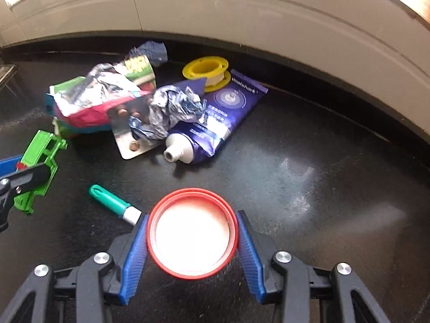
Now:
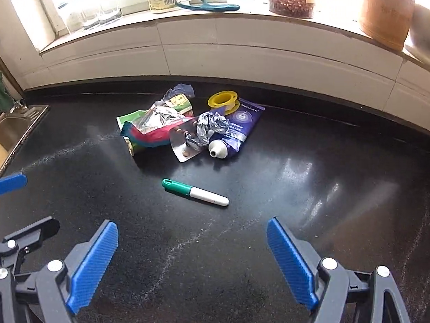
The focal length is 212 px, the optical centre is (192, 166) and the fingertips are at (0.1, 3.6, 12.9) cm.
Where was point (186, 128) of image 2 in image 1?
[137, 108]
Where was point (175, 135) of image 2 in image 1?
[117, 118]
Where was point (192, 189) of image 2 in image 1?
[127, 209]
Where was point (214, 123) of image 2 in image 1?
[176, 106]
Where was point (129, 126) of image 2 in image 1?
[54, 101]
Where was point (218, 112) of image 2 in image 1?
[192, 87]
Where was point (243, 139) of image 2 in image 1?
[225, 136]
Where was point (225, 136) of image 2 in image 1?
[197, 126]
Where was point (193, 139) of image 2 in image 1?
[141, 129]
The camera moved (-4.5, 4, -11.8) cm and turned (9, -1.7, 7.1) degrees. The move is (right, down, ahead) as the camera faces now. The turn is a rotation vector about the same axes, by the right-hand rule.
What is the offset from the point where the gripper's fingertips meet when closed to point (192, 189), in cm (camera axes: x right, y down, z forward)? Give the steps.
Match in image 1: (127, 209)
Lens distortion: small
Corrected for the turn = (127, 209) rotated by (-9, 1.7, -7.1) degrees = (139, 252)
Disparity in y = 252 - 189 = 63 px
Pixels from centre = 252 - 166 = 86 px
Depth = (focal length * move down - pixels from centre * move ahead) / disparity = (212 * 4 - 86 * (-11.8)) / 63 = (848 - (-1014.8)) / 63 = 1862.8 / 63 = 29.6 cm
Right of the camera = (x - centre x) * depth / focal length = (192 - 192) * 29.6 / 212 = 0.0 cm
Down from the camera = (y - centre y) * depth / focal length = (189 - 166) * 29.6 / 212 = 3.2 cm
Offset = (right, down, depth) - fingertips = (0.0, 3.2, 29.6) - (0.1, 3.6, 12.9) = (-0.1, -0.4, 16.7) cm
Would the fingertips close on that exact spot? no
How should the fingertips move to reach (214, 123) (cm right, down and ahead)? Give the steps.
Match in image 1: (176, 106)
Lens distortion: small
Corrected for the turn = (176, 106) rotated by (-9, 1.7, -7.1) degrees = (178, 143)
Disparity in x = 178 - 214 = -36 px
Pixels from centre = 178 - 192 = -14 px
Depth = (focal length * move right - pixels from centre * move ahead) / disparity = (212 * (-4.5) - (-14) * (-11.8)) / (-36) = (-954 - 165.2) / (-36) = -1119.2 / (-36) = 31.1 cm
Right of the camera = (x - centre x) * depth / focal length = (214 - 192) * 31.1 / 212 = 3.2 cm
Down from the camera = (y - centre y) * depth / focal length = (123 - 166) * 31.1 / 212 = -6.3 cm
Offset = (right, down, depth) - fingertips = (3.2, -6.3, 31.1) - (0.1, 3.6, 12.9) = (3.1, -9.9, 18.2) cm
Would the fingertips close on that exact spot? no
